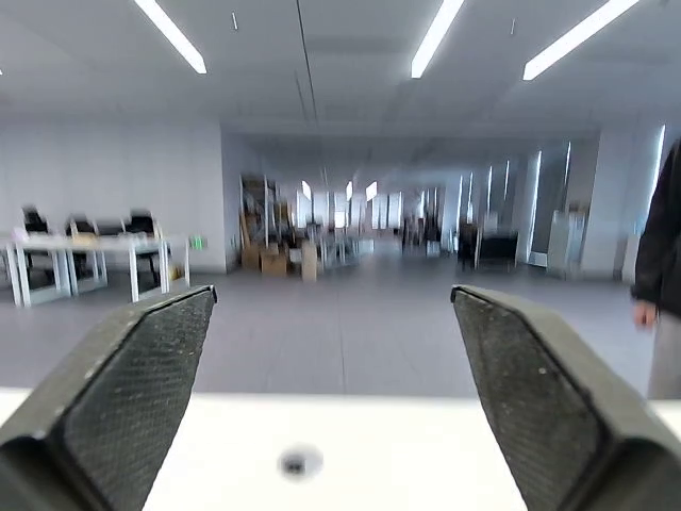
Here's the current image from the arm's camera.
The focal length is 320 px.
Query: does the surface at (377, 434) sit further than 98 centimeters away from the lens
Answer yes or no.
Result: No.
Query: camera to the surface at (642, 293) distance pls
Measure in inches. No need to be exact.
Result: Close to 40 inches.
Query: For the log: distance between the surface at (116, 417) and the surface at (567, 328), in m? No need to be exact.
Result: I get 0.09 meters.
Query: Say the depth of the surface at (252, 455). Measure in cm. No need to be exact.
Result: The depth is 41 centimeters.
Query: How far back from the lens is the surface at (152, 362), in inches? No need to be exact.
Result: Somewhere near 3 inches.
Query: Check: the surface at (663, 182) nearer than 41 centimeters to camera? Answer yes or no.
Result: No.
